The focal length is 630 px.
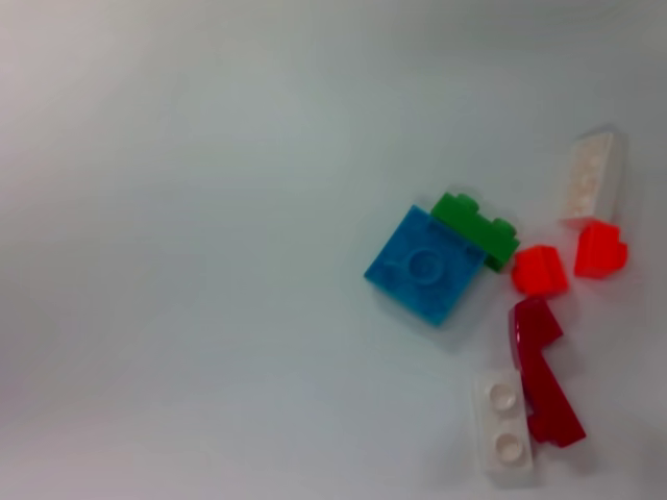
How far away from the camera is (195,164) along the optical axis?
0.832 ft

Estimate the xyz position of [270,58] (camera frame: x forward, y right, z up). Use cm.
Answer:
(26.1, -2.8, 8.0)

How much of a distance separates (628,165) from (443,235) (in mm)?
75

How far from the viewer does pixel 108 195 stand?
0.254 metres

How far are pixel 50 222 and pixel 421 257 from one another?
14.8cm

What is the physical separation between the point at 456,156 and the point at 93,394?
0.534 ft

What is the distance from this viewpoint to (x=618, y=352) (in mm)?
220

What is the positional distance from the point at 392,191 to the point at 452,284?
45 mm

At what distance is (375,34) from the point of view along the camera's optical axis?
25.8 cm

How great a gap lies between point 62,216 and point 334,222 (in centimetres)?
10.9

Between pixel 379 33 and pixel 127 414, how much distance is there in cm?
17.7

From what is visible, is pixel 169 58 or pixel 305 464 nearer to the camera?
pixel 305 464

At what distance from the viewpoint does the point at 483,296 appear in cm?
22.9

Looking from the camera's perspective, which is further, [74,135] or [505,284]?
[74,135]

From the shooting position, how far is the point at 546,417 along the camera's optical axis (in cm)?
20.5

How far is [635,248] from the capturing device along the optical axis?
22.8 centimetres

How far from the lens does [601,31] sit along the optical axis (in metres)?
0.248

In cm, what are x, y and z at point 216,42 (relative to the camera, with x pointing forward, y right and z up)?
(26.5, -5.1, 8.8)

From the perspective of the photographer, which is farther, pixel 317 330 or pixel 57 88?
pixel 57 88

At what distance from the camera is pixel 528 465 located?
205mm

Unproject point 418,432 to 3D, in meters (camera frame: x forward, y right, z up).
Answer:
(0.220, 0.027, -0.062)
